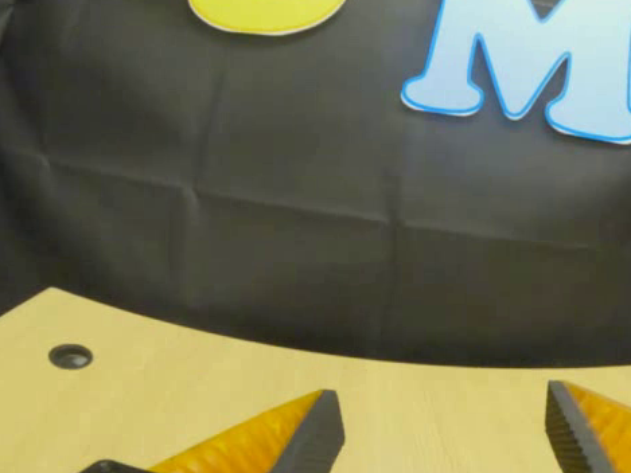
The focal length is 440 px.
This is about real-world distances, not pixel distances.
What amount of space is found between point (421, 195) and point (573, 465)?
62.8cm

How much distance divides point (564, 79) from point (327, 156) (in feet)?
1.437

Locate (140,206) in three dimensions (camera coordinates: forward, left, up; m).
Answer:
(0.756, 0.331, 0.054)

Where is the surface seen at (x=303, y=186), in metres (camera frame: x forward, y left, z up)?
(0.713, 0.022, 0.094)

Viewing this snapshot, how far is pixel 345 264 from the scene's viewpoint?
72.9 cm

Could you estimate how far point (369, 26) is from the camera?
0.646 meters

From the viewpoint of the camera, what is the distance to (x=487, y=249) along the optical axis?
685 mm

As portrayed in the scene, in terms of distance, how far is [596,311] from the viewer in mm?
667

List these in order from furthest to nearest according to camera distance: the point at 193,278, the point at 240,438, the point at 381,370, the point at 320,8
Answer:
the point at 193,278, the point at 320,8, the point at 381,370, the point at 240,438

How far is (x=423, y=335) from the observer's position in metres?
0.736

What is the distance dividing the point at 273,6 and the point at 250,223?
17.07 inches

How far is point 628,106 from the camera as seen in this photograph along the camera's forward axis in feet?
1.870

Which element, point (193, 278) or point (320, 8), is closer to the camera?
point (320, 8)

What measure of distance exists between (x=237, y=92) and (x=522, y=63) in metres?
0.492

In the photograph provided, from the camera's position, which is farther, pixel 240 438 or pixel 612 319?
pixel 612 319

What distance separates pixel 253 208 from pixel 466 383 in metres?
0.459

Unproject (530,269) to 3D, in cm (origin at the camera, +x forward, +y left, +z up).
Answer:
(67.7, -36.8, -7.2)

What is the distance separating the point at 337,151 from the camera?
695 millimetres

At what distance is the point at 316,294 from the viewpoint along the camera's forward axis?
74.7 cm

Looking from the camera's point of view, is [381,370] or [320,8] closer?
[381,370]

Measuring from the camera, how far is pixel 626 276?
2.101ft

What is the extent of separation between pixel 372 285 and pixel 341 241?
10.2 cm

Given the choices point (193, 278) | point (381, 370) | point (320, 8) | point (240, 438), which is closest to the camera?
point (240, 438)
